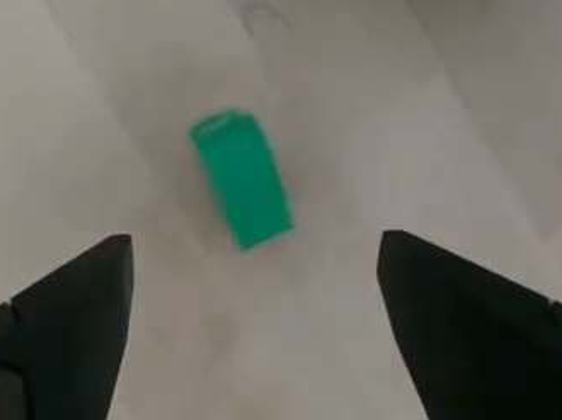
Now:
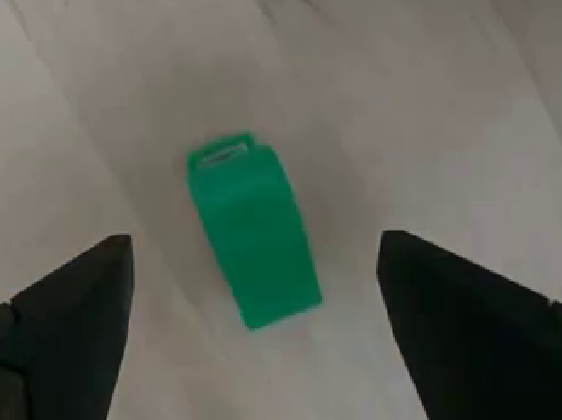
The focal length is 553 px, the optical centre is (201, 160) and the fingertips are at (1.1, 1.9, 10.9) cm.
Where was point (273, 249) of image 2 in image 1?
[257, 185]
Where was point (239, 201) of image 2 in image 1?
[232, 152]
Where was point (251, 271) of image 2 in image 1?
[242, 202]
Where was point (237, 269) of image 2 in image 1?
[232, 204]
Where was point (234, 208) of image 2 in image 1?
[228, 157]
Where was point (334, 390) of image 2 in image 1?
[307, 296]
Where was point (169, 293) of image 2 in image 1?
[180, 230]
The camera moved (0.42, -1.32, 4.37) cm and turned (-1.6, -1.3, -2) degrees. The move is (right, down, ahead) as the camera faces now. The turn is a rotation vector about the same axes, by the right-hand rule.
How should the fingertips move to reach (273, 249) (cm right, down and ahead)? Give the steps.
Same point in image 1: (257, 185)
Lens distortion: small
With the camera's turn undone = (257, 185) rotated by (1.6, 1.3, 2) degrees = (269, 172)
Parallax in y = 172 − 249 = -77 px
Pixels from centre = 172 − 160 = 12 px
Depth = (focal length × move down − pixels from centre × move ahead) / parallax = (553 × (-1.32) − 12 × 4.37) / (-77) = (-729.96 − 52.44) / (-77) = -782.4 / (-77) = 10.2 cm
Right of the camera = (x − centre x) × depth / focal length = (273 − 201) × 10.2 / 553 = 1.3 cm
Down from the camera = (y − centre y) × depth / focal length = (249 − 160) × 10.2 / 553 = 1.6 cm
Offset = (right, down, depth) − fingertips = (1.3, 1.6, 10.2) − (1.1, 1.9, 10.9) = (0.2, -0.3, -0.7) cm
Between the fingers? yes
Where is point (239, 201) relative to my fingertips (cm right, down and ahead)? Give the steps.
Same point in image 1: (232, 152)
Lens distortion: small
With the camera's turn undone = (232, 152) rotated by (1.6, 1.3, 2) degrees = (245, 138)
Parallax in y = 138 − 201 = -63 px
Pixels from centre = 138 − 160 = -22 px
Depth = (focal length × move down − pixels from centre × move ahead) / parallax = (553 × (-1.32) − (-22) × 4.37) / (-63) = (-729.96 − (-96.14)) / (-63) = -633.82 / (-63) = 10.1 cm
Right of the camera = (x − centre x) × depth / focal length = (239 − 201) × 10.1 / 553 = 0.7 cm
Down from the camera = (y − centre y) × depth / focal length = (201 − 160) × 10.1 / 553 = 0.7 cm
Offset = (right, down, depth) − fingertips = (0.7, 0.7, 10.1) − (1.1, 1.9, 10.9) = (-0.4, -1.2, -0.8) cm
Between the fingers? maybe
